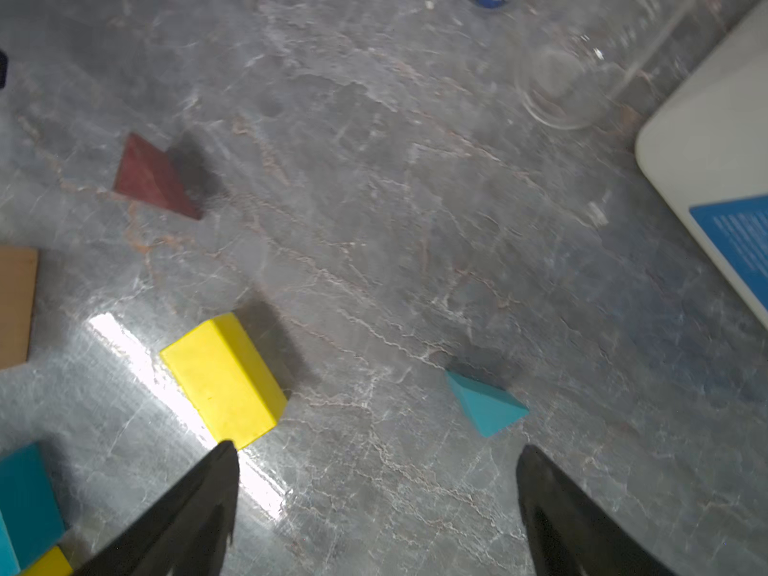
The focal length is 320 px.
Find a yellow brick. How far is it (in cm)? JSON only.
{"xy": [225, 378], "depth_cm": 15.7}
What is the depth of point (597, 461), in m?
0.207
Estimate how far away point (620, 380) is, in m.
0.208
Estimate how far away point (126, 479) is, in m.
0.182
